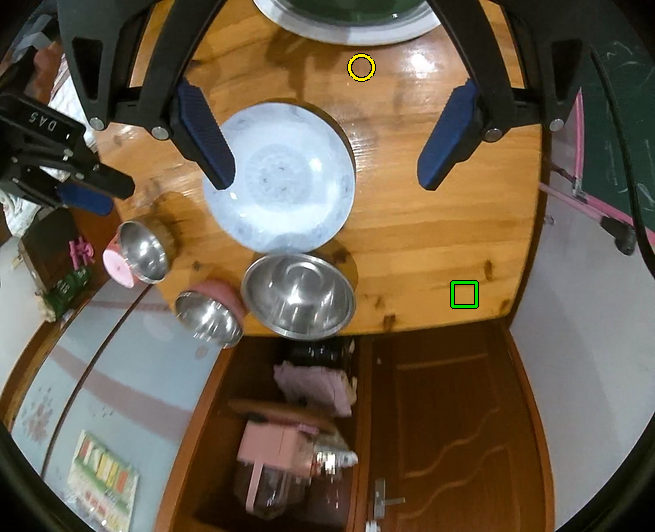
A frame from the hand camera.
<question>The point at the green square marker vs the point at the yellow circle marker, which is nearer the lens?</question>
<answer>point at the yellow circle marker</answer>
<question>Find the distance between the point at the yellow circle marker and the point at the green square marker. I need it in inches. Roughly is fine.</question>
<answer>14</answer>
